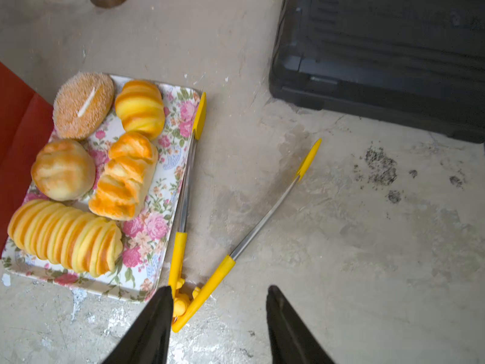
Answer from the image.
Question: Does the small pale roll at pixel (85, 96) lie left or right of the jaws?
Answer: left

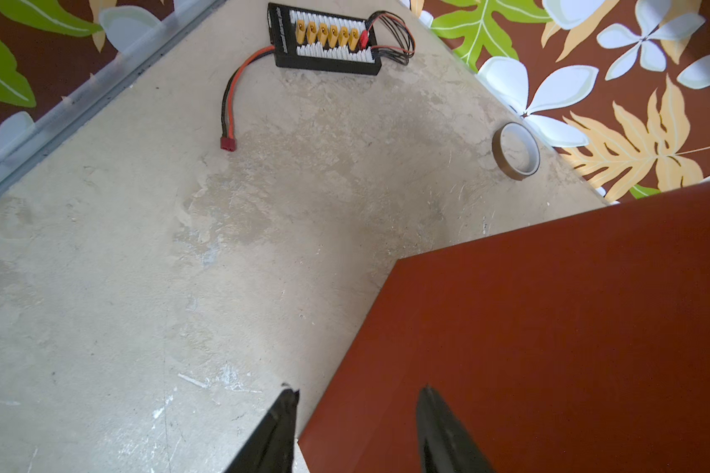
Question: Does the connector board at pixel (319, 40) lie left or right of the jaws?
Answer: left

